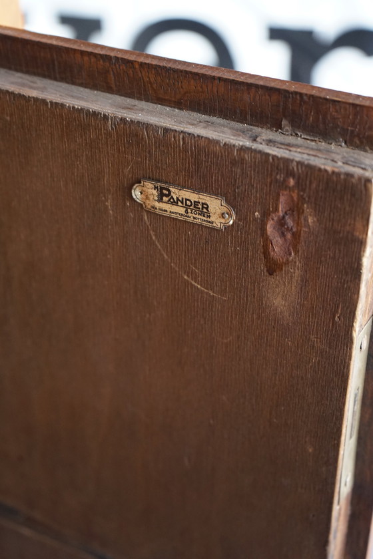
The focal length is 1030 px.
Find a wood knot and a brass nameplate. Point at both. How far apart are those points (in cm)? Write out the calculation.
Wood knot: pixel (283, 231), depth ≈ 45.3 cm
Brass nameplate: pixel (184, 203), depth ≈ 46.8 cm
Offset across the image ≈ 4.6 cm
Depth offset = 46.8 - 45.3 = 1.5 cm
Distance = sqrt(offset across the image^2 + depth offset^2) = sqrt(4.6^2 + 1.5^2) = 4.8 cm
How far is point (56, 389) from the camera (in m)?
0.595
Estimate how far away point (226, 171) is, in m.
0.451
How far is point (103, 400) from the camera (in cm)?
57.5
